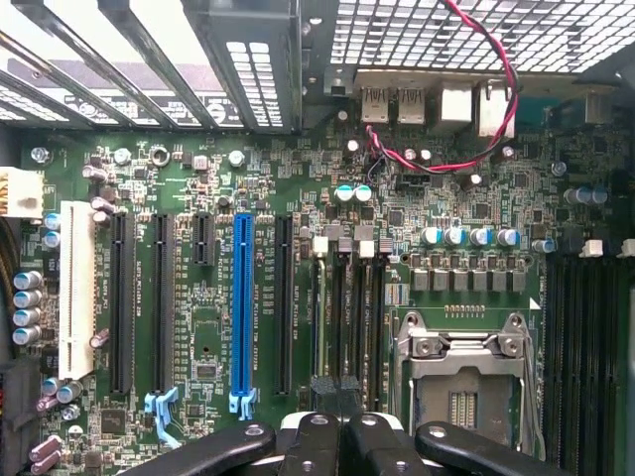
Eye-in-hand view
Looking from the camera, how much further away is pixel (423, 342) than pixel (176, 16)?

10.2 cm

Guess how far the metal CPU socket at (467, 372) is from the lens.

20.7 cm

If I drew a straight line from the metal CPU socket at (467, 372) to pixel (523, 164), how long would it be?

11.7 cm

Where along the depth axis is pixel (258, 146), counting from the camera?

20.6 cm

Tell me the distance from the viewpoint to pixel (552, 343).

21.1 cm

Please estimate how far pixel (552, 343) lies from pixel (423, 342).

7.4 cm

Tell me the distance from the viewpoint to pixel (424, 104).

19.3 cm

